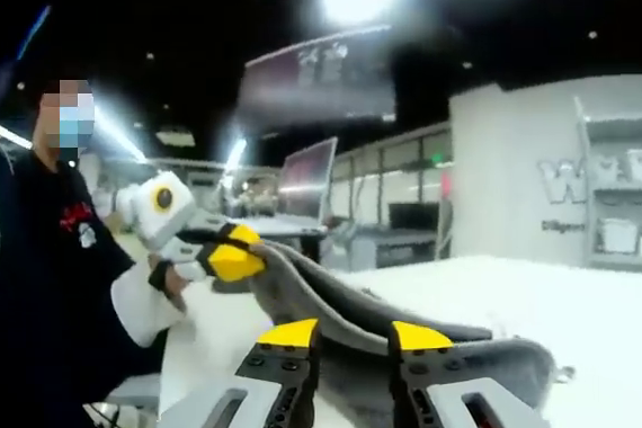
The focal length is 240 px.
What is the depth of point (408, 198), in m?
4.220
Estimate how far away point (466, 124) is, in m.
2.587
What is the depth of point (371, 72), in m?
0.601
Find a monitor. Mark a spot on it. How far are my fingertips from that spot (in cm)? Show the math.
Where the fingertips would meet: at (368, 312), depth ≈ 12.8 cm
Monitor: at (303, 189), depth ≈ 70.7 cm
Ahead = object depth − fingertip depth = 70.7 − 12.8 = 57.9 cm
Right of the fingertips ≈ -14.7 cm
Down from the fingertips ≈ -12.9 cm
Straight-line distance = √(ahead² + right² + down²) = √(57.9² + (-14.7)² + (-12.9)²) = 61.1 cm
